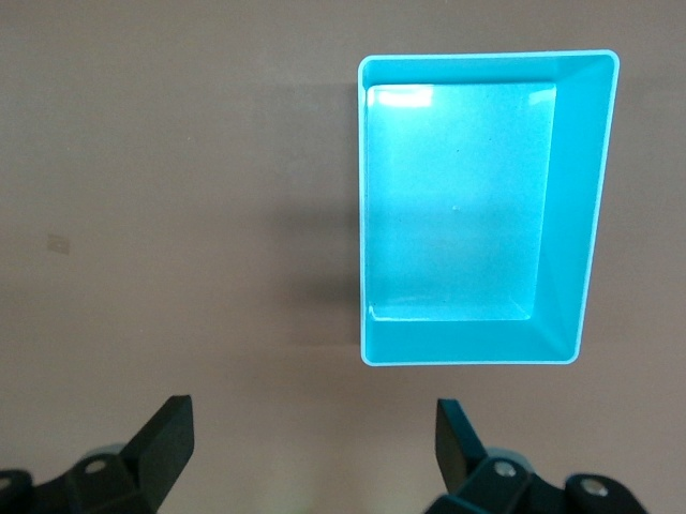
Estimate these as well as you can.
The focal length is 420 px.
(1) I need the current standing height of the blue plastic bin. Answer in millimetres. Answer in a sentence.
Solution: I'd say 94 millimetres.
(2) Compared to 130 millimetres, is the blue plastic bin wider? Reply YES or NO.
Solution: YES
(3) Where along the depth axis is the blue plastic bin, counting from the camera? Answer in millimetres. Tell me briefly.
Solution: Depth: 506 millimetres.
